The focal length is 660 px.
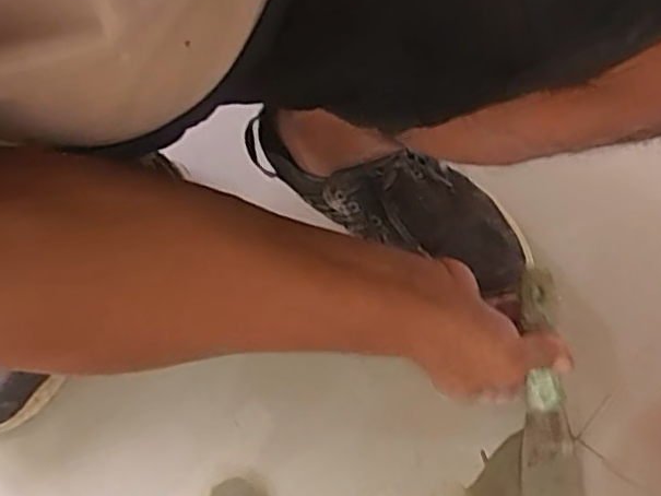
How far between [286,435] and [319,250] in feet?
0.80

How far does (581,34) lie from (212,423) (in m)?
0.44

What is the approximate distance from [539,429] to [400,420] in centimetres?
12.2

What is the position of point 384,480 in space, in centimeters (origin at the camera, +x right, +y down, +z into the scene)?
(4.6, 19.0, 52.1)

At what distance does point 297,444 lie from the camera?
1.807 feet

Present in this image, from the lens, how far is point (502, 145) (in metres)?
0.33

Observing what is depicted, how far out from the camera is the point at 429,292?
0.40 m

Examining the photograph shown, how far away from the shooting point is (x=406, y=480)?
1.699 feet

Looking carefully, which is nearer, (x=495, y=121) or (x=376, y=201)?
(x=495, y=121)

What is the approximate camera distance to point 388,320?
378mm

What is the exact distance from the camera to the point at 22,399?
0.60m

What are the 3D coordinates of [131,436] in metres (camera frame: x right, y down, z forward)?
(-0.161, 0.162, 0.582)

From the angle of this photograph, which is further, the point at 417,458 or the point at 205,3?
the point at 417,458

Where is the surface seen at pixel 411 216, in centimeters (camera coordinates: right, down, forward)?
(7.0, -2.4, 54.6)

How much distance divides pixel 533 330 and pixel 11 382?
43.3cm

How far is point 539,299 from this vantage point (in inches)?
18.09

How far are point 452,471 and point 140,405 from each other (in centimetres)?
27.1

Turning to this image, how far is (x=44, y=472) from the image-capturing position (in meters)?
0.59

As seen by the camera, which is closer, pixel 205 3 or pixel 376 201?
pixel 205 3

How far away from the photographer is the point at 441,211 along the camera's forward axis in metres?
0.56

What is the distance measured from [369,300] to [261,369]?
0.23 m
